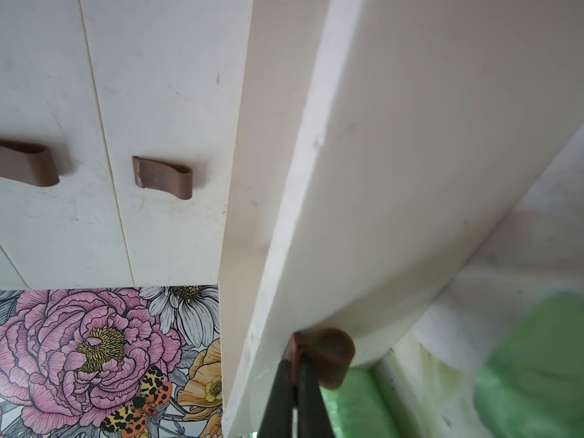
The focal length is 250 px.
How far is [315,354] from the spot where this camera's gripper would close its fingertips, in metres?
0.010

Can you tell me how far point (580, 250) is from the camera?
0.064m

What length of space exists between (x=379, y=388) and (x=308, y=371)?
0.075 metres

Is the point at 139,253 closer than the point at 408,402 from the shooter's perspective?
No

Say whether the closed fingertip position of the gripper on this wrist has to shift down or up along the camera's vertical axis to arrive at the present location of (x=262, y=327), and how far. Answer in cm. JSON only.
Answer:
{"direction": "up", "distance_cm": 1.9}

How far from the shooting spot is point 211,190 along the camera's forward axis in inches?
8.40

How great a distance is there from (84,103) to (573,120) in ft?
0.749

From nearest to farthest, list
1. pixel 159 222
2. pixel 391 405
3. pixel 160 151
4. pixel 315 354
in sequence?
pixel 315 354
pixel 391 405
pixel 160 151
pixel 159 222

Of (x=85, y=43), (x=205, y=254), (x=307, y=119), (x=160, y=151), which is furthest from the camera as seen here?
(x=205, y=254)

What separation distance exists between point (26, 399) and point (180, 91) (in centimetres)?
71.4

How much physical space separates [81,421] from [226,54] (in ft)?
2.453

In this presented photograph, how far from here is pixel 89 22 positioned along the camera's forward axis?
13.9 cm

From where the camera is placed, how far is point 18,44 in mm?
137

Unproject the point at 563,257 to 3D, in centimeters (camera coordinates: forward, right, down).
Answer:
(6.7, 7.5, 1.0)

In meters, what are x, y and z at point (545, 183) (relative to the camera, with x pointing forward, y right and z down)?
(0.072, 0.074, -0.010)

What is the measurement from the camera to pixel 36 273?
0.217 meters

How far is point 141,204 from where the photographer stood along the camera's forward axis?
205mm

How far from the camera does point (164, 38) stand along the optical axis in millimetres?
148

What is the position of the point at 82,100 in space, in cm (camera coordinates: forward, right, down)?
(15.7, -13.1, -6.9)

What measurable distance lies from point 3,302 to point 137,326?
0.255m

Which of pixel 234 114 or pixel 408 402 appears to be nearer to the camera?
pixel 408 402

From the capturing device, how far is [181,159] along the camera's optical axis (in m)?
0.192

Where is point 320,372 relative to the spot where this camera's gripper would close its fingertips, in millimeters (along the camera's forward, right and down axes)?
(2, 10, 2)

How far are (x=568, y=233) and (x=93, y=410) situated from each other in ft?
2.605

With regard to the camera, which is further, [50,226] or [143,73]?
[50,226]

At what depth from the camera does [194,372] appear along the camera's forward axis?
607mm

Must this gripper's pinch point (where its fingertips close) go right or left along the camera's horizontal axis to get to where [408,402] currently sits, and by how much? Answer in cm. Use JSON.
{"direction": "right", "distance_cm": 5.3}
